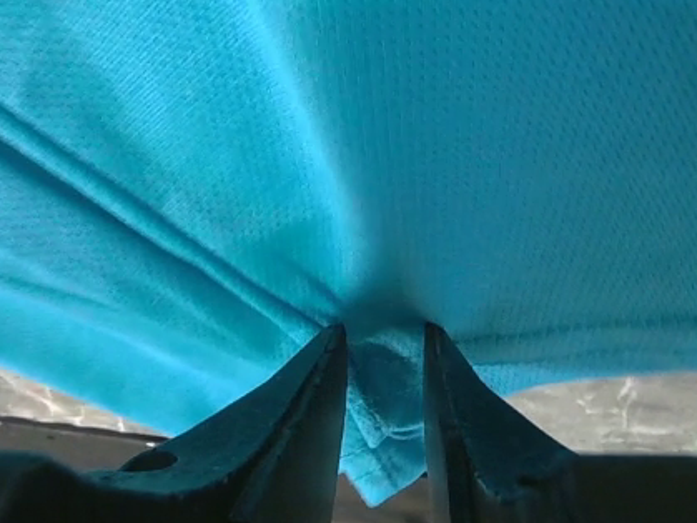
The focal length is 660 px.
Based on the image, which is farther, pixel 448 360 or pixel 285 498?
pixel 448 360

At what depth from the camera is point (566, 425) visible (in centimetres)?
18.4

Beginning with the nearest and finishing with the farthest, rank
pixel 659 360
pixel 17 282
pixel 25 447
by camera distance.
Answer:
pixel 659 360, pixel 17 282, pixel 25 447

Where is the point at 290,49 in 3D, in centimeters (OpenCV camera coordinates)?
(-0.8, -3.1, 9.5)

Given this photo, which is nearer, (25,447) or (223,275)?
(223,275)

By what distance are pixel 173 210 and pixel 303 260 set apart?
0.027 metres

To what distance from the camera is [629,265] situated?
11.4cm

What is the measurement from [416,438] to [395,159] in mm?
88

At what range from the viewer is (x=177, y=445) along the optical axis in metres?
0.085

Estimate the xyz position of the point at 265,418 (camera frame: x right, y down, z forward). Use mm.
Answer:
(-12, 22, 93)

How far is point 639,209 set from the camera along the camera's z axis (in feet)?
0.340

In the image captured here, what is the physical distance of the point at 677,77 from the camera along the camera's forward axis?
0.084 metres

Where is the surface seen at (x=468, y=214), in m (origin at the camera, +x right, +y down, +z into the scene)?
(0.021, -0.008, 0.112)

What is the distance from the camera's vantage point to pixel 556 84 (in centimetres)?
9.0

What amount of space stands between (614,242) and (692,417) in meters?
0.084

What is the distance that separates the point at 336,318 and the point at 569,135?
68 mm

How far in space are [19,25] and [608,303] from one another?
0.369ft

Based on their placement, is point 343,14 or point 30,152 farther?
point 30,152

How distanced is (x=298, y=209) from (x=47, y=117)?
47mm

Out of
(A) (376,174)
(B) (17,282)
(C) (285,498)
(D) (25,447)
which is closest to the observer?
(C) (285,498)

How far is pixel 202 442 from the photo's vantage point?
0.279ft

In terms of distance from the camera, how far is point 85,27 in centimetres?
10.3

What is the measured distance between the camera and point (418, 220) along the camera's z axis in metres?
0.115
